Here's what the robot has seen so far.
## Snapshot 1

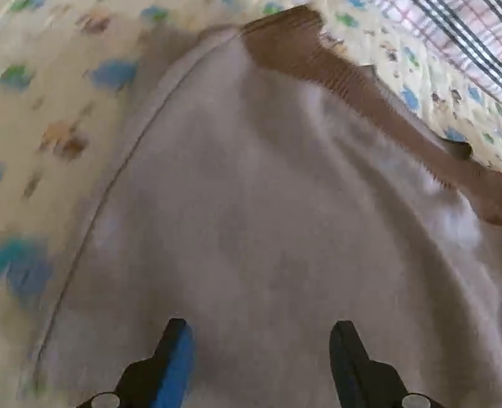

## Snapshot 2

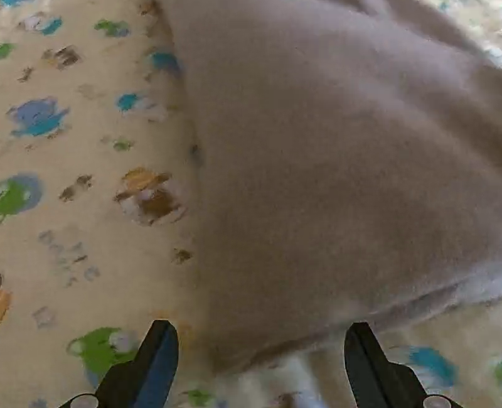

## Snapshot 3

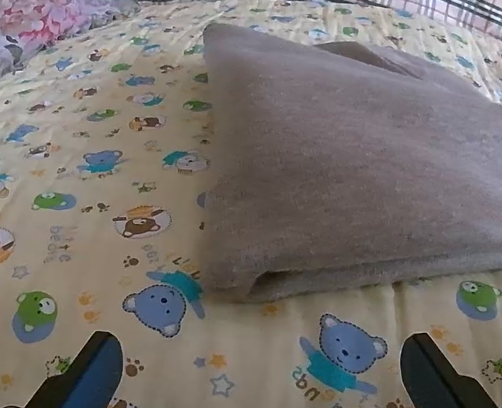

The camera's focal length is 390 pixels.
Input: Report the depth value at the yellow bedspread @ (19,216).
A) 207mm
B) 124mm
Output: A
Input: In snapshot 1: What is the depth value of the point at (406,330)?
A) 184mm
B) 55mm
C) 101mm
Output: A
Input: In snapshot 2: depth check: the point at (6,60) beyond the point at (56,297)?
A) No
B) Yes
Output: B
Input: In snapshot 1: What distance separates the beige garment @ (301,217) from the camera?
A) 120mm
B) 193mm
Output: B
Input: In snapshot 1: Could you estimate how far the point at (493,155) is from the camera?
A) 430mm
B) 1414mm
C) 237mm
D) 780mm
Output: A
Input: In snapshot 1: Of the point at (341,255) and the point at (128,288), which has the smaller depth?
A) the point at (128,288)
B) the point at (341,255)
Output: A
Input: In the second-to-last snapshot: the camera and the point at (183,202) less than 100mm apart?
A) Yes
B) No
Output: B
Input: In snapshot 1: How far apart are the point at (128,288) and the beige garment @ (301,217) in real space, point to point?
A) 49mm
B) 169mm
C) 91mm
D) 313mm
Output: C
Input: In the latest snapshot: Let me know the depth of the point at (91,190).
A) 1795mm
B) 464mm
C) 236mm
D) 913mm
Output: C
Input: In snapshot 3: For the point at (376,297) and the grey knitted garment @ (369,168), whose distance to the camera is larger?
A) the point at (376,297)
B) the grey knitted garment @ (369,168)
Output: B
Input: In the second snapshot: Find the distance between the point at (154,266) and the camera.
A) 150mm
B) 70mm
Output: A
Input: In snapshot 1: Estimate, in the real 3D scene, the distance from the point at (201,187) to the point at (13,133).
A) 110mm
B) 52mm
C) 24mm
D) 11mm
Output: A
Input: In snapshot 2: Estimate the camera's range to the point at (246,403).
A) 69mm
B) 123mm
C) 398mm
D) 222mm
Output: B
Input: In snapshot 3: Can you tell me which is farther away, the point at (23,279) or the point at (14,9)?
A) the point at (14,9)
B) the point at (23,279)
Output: A
